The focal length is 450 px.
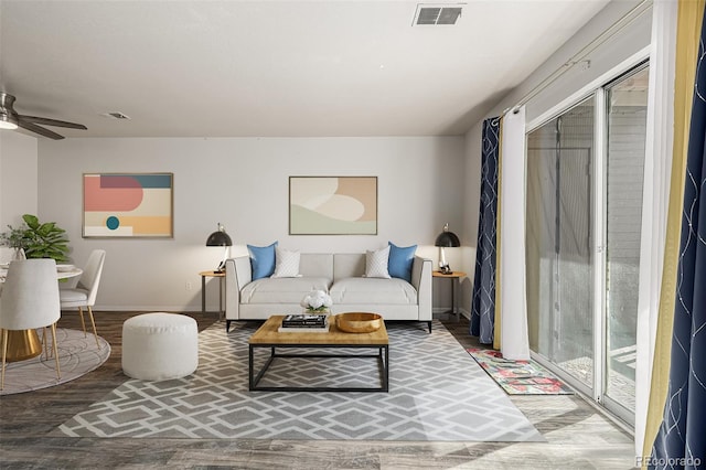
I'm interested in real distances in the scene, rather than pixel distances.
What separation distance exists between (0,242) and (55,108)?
6.97 feet

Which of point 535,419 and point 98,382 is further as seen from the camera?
point 98,382

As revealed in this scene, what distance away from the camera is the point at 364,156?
607 centimetres

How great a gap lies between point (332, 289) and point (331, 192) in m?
1.61

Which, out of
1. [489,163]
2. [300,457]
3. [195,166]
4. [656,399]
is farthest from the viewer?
[195,166]

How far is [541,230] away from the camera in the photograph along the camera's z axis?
145 inches

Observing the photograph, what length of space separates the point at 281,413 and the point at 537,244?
2.44 m

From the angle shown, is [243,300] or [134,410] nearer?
[134,410]

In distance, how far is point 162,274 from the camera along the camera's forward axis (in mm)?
6148

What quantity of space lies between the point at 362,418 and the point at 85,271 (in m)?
3.34

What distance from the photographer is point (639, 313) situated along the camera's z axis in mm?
2033

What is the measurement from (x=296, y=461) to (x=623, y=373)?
76.7 inches

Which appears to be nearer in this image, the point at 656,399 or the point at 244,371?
the point at 656,399

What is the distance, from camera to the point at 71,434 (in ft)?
8.00

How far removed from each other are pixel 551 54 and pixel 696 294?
2352mm

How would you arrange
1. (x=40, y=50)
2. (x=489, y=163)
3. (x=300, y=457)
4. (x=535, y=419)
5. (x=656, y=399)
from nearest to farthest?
(x=656, y=399) < (x=300, y=457) < (x=535, y=419) < (x=40, y=50) < (x=489, y=163)

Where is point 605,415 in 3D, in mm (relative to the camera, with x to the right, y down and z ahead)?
(1499, 1072, 2672)

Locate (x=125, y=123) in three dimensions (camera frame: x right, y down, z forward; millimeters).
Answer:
(-2691, -1323, 5309)

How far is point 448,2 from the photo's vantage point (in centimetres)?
250

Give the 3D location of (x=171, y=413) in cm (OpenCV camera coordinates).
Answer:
(-110, 108, 272)

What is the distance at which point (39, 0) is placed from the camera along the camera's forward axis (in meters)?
2.51

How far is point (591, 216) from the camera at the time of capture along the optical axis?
9.67 ft

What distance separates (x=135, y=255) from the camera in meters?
6.15
